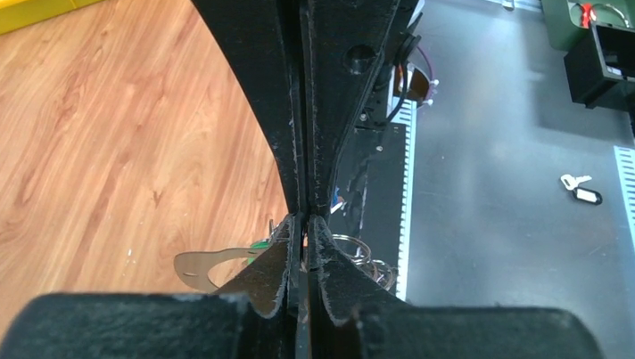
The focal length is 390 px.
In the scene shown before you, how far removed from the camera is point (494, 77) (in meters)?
0.67

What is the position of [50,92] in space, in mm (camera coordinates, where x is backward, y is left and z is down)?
(-528, 377, -123)

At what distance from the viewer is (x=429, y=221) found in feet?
1.75

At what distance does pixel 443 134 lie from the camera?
23.55 inches

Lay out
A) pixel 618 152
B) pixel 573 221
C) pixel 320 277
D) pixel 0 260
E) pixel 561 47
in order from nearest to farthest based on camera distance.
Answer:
1. pixel 320 277
2. pixel 0 260
3. pixel 573 221
4. pixel 618 152
5. pixel 561 47

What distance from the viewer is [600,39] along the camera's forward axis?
66.7 cm

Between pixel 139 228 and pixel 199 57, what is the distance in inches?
11.03

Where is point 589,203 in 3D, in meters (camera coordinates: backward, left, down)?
(-0.587, -0.408, 0.036)

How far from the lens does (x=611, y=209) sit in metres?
0.59

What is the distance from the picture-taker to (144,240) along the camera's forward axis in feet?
1.53

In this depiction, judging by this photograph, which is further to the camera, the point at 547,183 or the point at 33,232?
the point at 547,183

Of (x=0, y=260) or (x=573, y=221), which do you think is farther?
(x=573, y=221)

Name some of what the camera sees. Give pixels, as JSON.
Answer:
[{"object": "keyring", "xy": [360, 256]}, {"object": "green-capped key", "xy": [260, 245]}]

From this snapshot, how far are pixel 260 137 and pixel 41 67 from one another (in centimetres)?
33.6

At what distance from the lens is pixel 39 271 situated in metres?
0.43

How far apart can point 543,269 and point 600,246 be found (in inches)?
4.15

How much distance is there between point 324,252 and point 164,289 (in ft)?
1.33

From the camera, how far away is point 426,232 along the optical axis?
526mm
